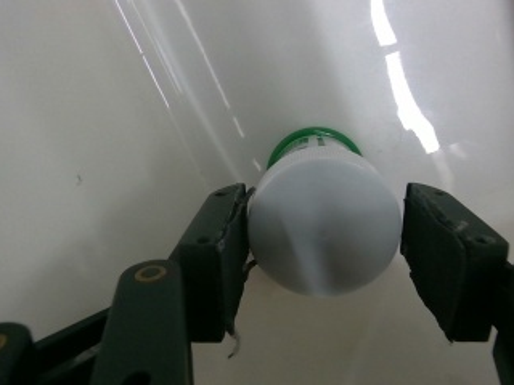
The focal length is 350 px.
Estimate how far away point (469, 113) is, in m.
0.135
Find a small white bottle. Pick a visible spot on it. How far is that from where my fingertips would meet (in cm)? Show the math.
Where the fingertips would meet: pixel (325, 212), depth ≈ 11.2 cm
Small white bottle: pixel (323, 223), depth ≈ 8.4 cm
Ahead = object depth - fingertip depth = 8.4 - 11.2 = -2.8 cm
Right of the fingertips ≈ -0.3 cm
Down from the fingertips ≈ 0.1 cm
Distance = sqrt(ahead^2 + right^2 + down^2) = sqrt((-2.8)^2 + (-0.3)^2 + 0.1^2) = 2.8 cm
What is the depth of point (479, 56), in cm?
12.8
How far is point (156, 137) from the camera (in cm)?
13.6
